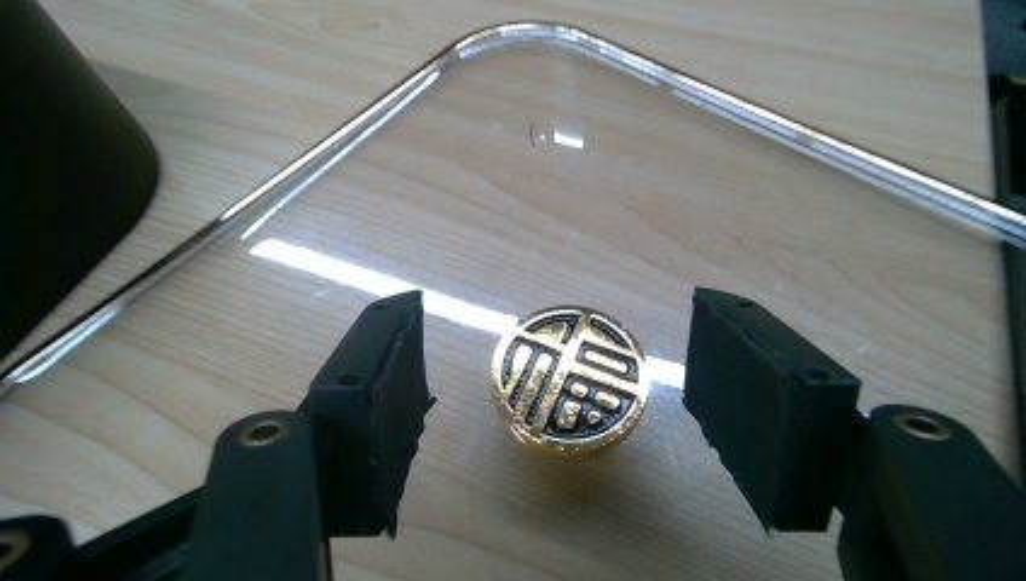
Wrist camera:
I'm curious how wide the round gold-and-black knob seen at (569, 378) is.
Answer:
3.2 centimetres
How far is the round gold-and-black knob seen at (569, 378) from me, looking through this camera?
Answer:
10.9 centimetres
